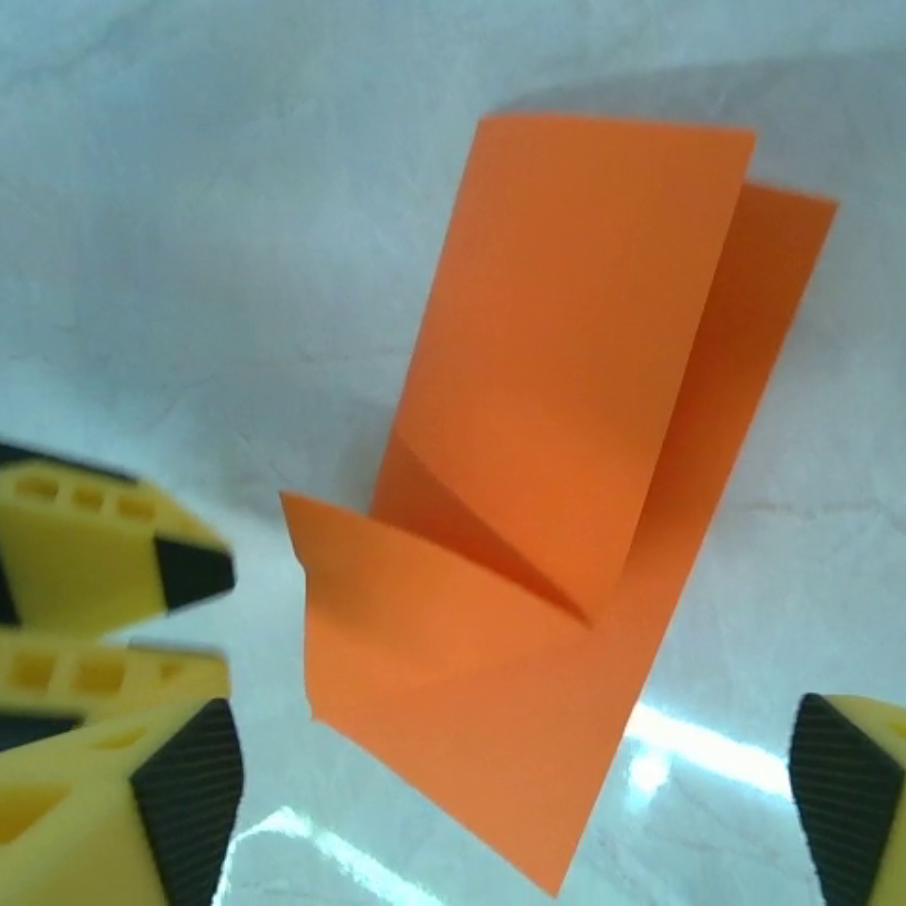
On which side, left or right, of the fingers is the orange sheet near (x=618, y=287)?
Looks like right.
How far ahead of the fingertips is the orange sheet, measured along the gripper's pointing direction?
Roughly 94 millimetres ahead of the tips.
